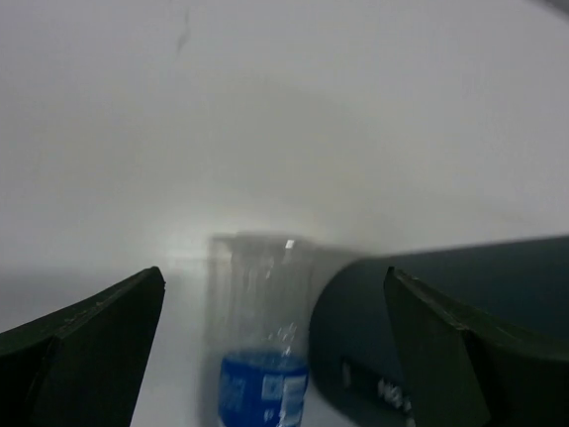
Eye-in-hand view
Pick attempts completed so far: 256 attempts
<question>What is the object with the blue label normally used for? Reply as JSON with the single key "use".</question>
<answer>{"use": "holding liquid"}</answer>
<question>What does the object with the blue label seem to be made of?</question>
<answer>Clear plastic</answer>
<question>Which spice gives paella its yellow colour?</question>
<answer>Saffron</answer>
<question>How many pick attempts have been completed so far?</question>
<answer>256 attempts</answer>
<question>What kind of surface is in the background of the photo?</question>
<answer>A plain, pale surface</answer>
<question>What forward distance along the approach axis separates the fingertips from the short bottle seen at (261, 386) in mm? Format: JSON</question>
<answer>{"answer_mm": 7}</answer>
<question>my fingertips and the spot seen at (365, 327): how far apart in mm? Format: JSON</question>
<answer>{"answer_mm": 151}</answer>
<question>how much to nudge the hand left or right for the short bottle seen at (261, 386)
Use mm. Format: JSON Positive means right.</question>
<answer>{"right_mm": -13}</answer>
